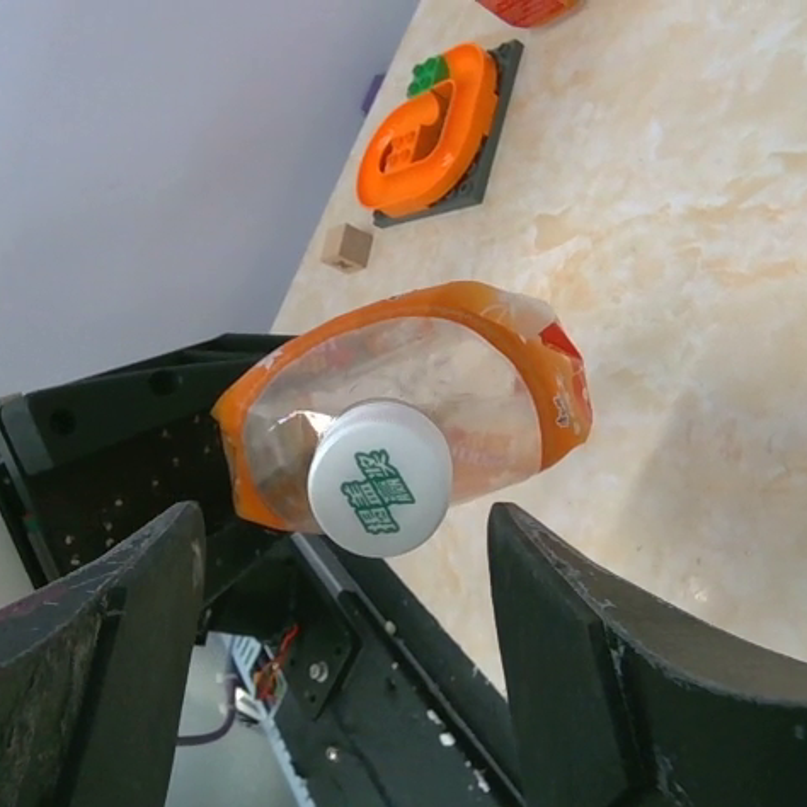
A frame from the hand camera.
Query: teleop here, will the white cap fit between the pads at 1.5 centimeters open?
Options: No | Yes
Result: No
Query: What distance separates the white cap from the camera?
Options: 121 centimeters | 30 centimeters | 60 centimeters | 15 centimeters
Result: 15 centimeters
